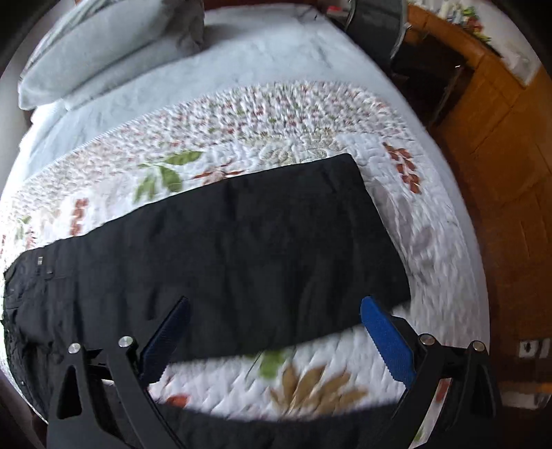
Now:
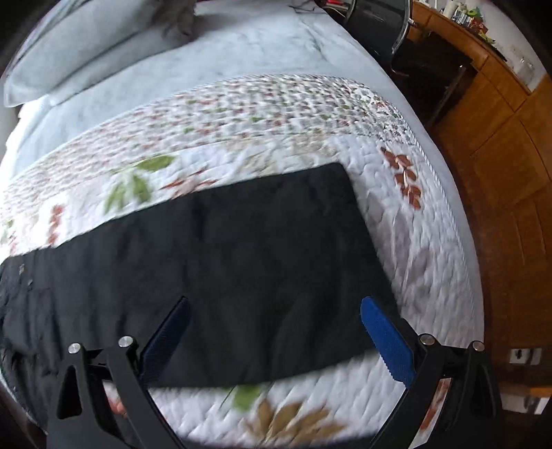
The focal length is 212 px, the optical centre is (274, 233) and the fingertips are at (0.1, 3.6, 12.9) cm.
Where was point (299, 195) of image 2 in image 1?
[316, 179]
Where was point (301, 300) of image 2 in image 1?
[321, 265]
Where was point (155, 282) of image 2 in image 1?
[189, 255]
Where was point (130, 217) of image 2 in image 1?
[164, 202]
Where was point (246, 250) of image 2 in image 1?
[272, 225]
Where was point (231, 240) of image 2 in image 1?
[259, 217]
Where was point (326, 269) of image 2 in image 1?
[342, 239]
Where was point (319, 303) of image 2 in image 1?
[337, 268]
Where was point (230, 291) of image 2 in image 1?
[260, 260]
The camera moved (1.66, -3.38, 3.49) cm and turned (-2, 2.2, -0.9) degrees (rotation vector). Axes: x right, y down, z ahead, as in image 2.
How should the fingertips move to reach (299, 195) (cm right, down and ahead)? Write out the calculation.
Same point in image 1: (316, 179)
Lens distortion: small
Corrected for the turn = (316, 179) rotated by (2, -2.2, 0.9) degrees = (309, 172)
Disparity in y = 172 - 195 = -23 px
Pixels from centre = 172 - 233 = -61 px
Depth = (focal length * move down - pixels from centre * move ahead) / disparity = (212 * (-3.38) - (-61) * 3.49) / (-23) = (-716.56 - (-212.89)) / (-23) = -503.67 / (-23) = 21.9 cm
Right of the camera = (x - centre x) * depth / focal length = (299 - 274) * 21.9 / 212 = 2.6 cm
Down from the camera = (y - centre y) * depth / focal length = (195 - 233) * 21.9 / 212 = -3.9 cm
Offset = (right, down, depth) - fingertips = (2.6, -3.9, 21.9) - (0.1, 3.6, 12.9) = (2.5, -7.5, 9.0) cm
Would closing now pinch that exact spot? no
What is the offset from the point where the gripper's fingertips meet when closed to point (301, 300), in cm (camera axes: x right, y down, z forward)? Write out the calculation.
Same point in image 1: (321, 265)
Lens distortion: small
Corrected for the turn = (321, 265) rotated by (2, -2.2, 0.9) degrees = (312, 258)
Disparity in y = 258 - 300 = -42 px
Pixels from centre = 258 - 233 = 25 px
Depth = (focal length * move down - pixels from centre * move ahead) / disparity = (212 * (-3.38) - 25 * 3.49) / (-42) = (-716.56 - 87.25) / (-42) = -803.81 / (-42) = 19.1 cm
Right of the camera: about 2.5 cm
Down from the camera: about 6.3 cm
Offset = (right, down, depth) - fingertips = (2.5, 6.3, 19.1) - (0.1, 3.6, 12.9) = (2.4, 2.7, 6.2) cm
Would closing now pinch that exact spot? no
